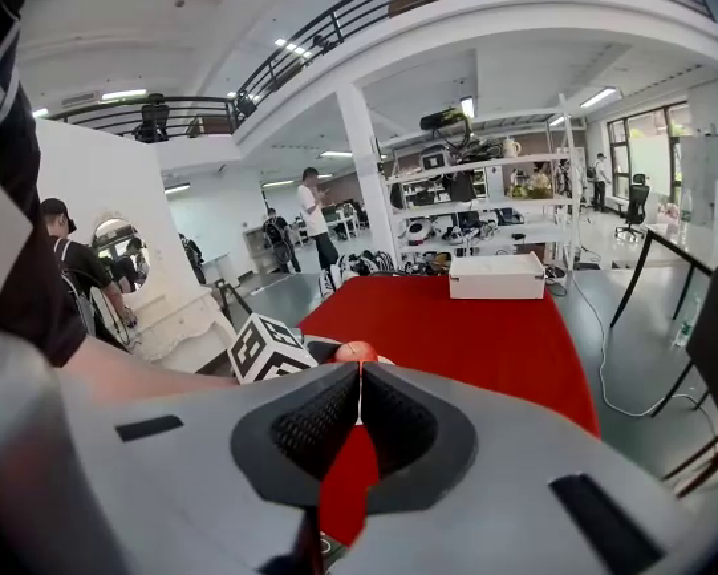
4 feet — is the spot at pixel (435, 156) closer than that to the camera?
No.
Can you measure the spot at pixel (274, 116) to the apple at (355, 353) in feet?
Roughly 11.3 feet.
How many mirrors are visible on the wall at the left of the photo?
One mirror
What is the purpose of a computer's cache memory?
Cache memory stores frequently used data so that the processor can access it more quickly.
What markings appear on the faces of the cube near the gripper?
Black and white blocky, code-like markings
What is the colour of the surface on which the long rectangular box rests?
Red
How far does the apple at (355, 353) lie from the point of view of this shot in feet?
Roughly 1.1 feet.
